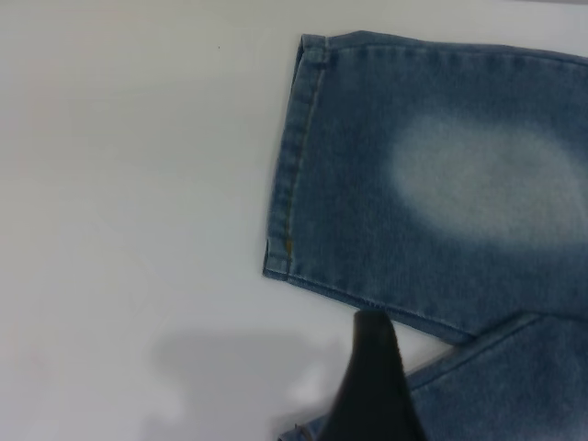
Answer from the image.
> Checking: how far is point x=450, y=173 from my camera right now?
It's 41.8cm away.
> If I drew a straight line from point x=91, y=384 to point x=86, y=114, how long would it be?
Looks like 19.0cm.
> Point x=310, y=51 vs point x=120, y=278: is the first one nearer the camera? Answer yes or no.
no
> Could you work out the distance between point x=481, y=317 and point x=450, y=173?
Close to 10.7cm.
